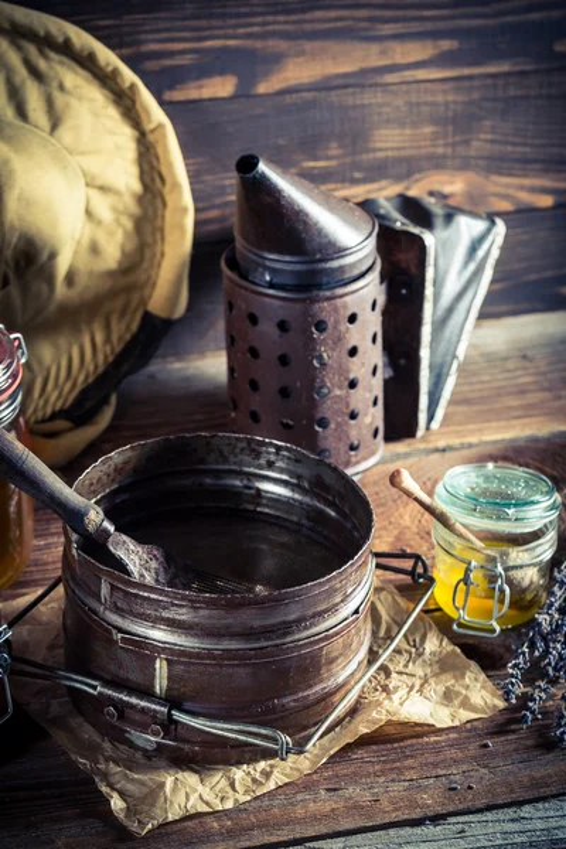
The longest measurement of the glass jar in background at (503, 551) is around 4.4 inches.
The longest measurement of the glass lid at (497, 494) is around 3.2 inches.
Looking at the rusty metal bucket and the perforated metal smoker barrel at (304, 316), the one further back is the perforated metal smoker barrel.
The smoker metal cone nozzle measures 4.0 inches across.
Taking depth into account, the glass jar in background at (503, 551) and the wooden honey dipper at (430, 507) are 2.1 inches apart.
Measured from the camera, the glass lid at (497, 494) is 47.0 inches away.
